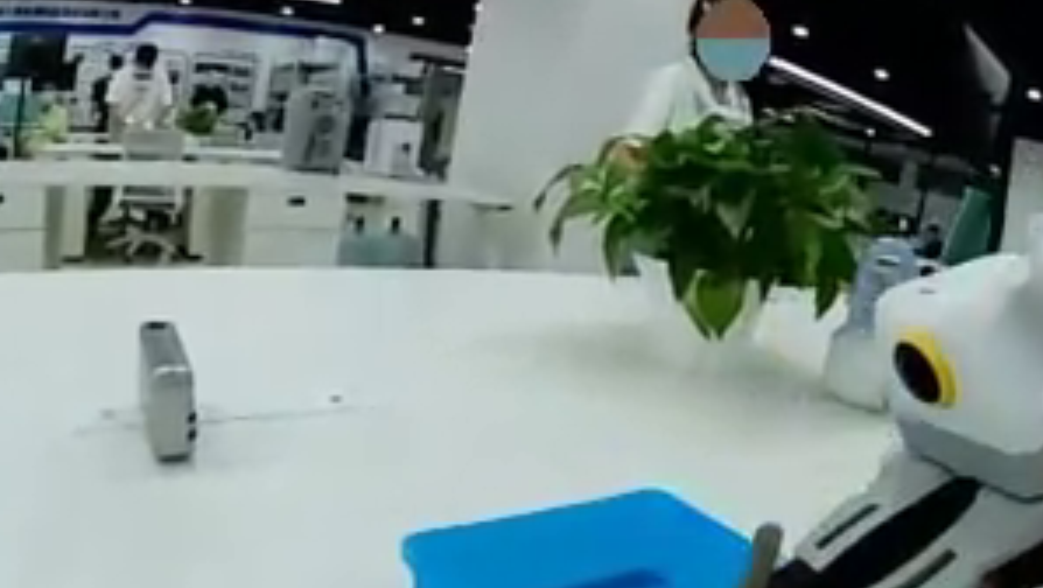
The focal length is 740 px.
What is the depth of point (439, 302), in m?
0.999
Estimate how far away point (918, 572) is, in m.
0.202
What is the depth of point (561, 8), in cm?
291.2
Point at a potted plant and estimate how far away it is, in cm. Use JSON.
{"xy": [750, 208], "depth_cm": 75.9}
